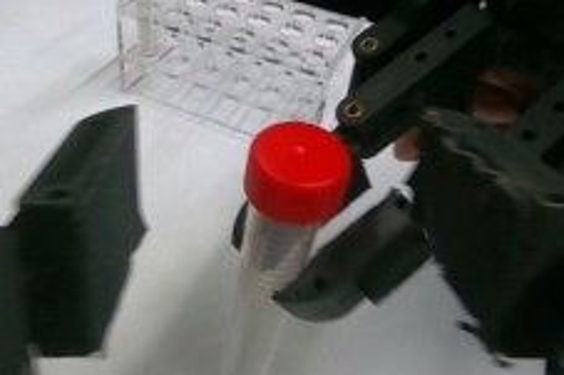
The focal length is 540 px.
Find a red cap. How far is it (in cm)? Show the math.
Position in the image: (296, 180)
Edges: (249, 162), (346, 186)
Apparent size = √((346 - 249)² + (186 - 162)²) = 100 px
True size ≈ 2.0 cm
Depth = focal length · true size / apparent size = 540 · 2.0 / 100 = 10.8 cm
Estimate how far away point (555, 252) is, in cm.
6.8
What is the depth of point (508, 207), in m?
0.07
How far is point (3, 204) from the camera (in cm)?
31.6
